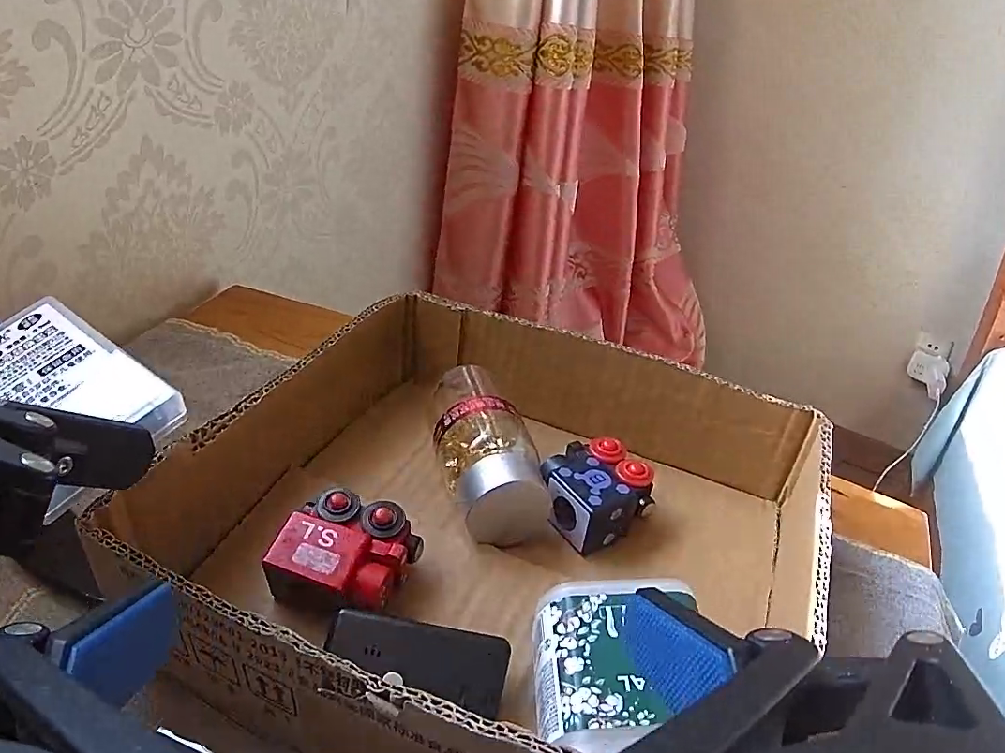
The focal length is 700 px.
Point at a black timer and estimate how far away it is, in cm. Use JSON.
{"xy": [421, 661], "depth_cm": 24.3}
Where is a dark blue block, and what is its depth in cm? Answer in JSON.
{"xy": [599, 496], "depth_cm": 31.4}
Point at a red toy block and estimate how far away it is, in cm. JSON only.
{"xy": [331, 550], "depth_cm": 27.6}
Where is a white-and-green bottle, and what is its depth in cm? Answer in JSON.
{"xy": [589, 667], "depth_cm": 21.9}
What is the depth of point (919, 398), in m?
1.195
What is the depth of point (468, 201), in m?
0.881
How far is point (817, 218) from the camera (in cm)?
114.0
